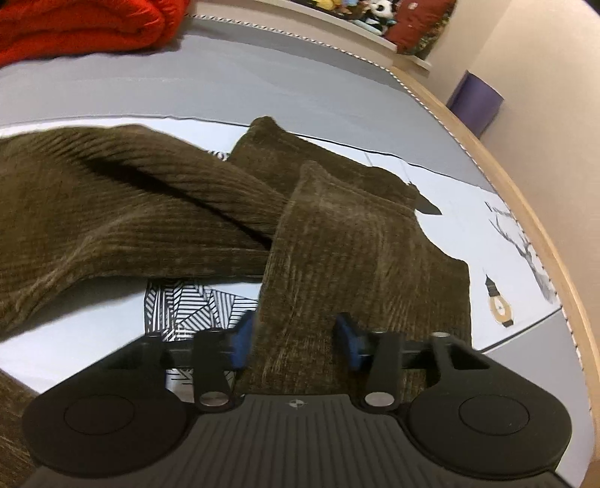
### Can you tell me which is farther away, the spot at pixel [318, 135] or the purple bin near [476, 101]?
The purple bin near [476, 101].

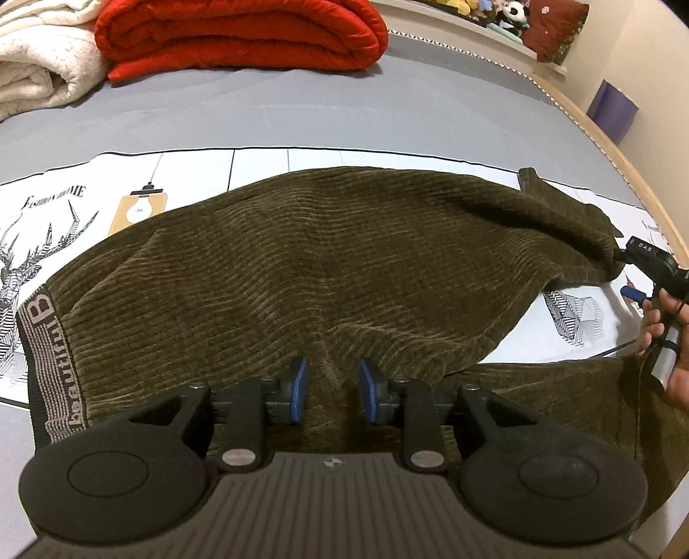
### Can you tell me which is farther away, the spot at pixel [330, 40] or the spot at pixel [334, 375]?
The spot at pixel [330, 40].

